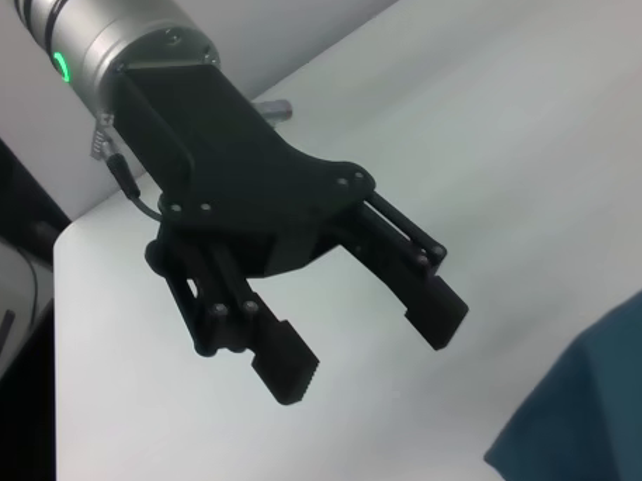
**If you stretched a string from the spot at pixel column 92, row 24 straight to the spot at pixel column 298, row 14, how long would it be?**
449 mm

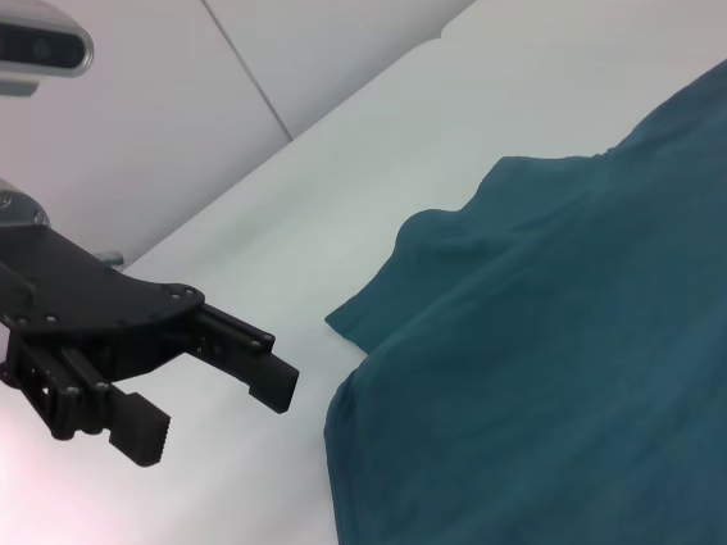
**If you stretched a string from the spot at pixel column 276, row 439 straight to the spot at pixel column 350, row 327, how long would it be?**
84 mm

